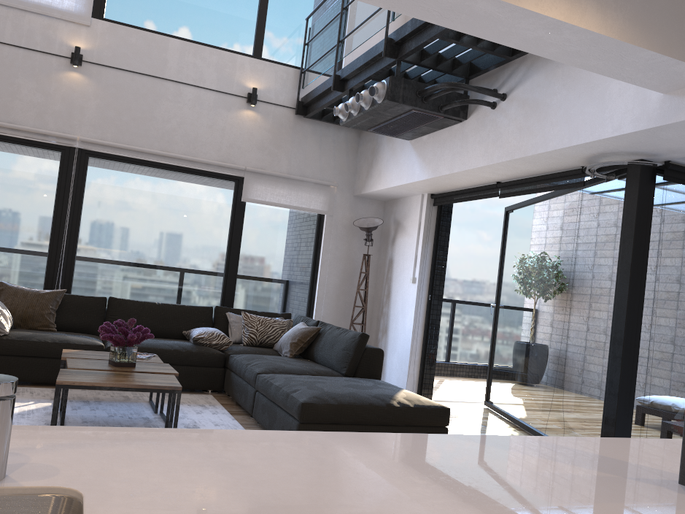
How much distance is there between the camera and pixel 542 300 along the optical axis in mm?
5495

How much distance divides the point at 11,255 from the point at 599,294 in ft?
16.8

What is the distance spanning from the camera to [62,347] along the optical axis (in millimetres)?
5010

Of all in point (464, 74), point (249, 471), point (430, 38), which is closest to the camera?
point (249, 471)

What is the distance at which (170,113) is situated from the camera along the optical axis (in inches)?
257

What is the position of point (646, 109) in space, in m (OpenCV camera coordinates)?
(1.65, -0.80, 3.50)

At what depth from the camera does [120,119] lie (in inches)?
250

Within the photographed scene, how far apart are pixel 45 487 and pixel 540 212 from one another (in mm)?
5434

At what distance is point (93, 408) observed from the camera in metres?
4.40

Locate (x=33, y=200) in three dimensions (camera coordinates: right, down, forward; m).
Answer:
(-2.91, -0.53, 6.13)

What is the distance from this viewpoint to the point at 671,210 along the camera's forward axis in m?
4.29

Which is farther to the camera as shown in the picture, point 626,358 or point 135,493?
point 626,358

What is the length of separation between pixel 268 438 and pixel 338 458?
0.53 feet

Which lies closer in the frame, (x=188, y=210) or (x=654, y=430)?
(x=654, y=430)

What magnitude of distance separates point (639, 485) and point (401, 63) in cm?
460

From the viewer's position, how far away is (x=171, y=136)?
6.52 meters

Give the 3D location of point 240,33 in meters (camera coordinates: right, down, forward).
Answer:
(-1.07, -2.35, 6.86)

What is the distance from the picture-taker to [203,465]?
1.01 metres

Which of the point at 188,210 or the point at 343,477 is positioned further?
the point at 188,210

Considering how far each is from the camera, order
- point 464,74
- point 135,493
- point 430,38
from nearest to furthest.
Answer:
1. point 135,493
2. point 430,38
3. point 464,74

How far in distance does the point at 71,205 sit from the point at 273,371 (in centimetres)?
288

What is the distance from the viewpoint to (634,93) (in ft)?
11.8

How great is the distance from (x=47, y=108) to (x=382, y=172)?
10.7 feet
